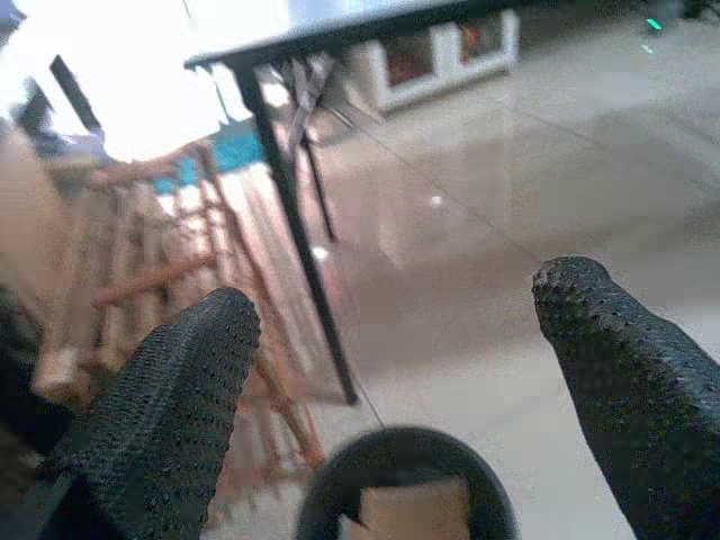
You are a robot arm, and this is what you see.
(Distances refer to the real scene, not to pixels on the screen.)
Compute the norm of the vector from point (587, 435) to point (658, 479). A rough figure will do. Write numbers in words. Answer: Eighteen millimetres.
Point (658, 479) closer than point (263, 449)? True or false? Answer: True.
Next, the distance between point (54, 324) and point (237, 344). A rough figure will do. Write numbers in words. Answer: Five hundred sixty-two millimetres.
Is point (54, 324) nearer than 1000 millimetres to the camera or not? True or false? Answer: True.
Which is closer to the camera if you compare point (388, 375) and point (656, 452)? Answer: Point (656, 452).
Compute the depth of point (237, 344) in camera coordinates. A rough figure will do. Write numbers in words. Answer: Ninety-two millimetres.
